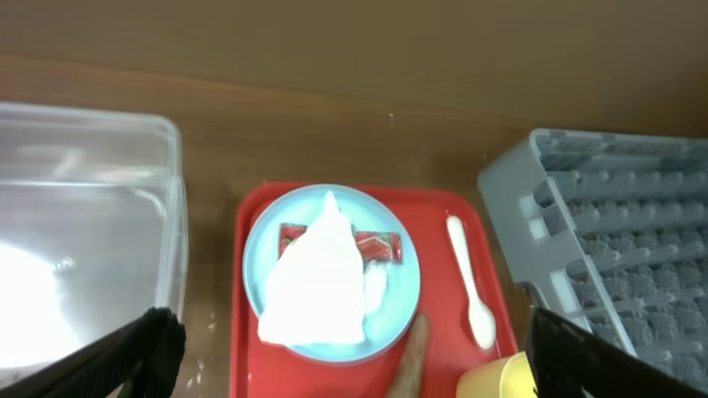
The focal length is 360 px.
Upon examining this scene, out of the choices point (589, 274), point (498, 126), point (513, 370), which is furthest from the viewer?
point (498, 126)

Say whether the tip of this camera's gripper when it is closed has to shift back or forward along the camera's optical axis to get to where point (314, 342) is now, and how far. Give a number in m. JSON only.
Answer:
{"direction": "forward", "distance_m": 0.238}

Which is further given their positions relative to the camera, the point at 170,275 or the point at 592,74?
the point at 592,74

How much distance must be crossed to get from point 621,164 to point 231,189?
56.8 centimetres

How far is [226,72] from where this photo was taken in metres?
0.446

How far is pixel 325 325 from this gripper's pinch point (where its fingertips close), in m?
0.266

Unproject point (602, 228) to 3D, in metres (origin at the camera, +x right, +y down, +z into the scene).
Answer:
(0.358, 0.040, 0.514)

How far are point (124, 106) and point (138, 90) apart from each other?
29 mm

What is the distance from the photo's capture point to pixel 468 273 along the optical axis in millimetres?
426

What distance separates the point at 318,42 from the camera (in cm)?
42.6

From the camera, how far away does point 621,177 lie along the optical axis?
547 mm

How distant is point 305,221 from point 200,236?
109mm

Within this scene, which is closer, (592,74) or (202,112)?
(202,112)

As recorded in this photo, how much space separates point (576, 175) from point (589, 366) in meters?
0.555

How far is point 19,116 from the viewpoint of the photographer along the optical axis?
26.7cm

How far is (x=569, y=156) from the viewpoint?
504mm

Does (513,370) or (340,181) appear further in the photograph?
(340,181)

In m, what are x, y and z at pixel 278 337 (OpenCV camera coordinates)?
(-0.067, 0.122, 0.317)

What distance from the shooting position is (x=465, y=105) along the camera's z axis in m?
0.562

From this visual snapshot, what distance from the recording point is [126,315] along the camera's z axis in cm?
30.9

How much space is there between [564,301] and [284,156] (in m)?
0.358

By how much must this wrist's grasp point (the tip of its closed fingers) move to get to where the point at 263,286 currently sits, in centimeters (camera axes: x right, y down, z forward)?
(-8.7, 5.1, 25.5)

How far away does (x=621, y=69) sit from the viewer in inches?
21.20

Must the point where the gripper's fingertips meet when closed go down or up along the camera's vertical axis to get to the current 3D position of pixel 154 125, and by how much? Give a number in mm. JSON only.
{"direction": "up", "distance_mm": 95}

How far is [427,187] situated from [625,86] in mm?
393

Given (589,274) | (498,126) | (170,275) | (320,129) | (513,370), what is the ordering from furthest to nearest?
(498,126), (320,129), (589,274), (170,275), (513,370)

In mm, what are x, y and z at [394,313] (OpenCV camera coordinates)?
(41, 118, 373)
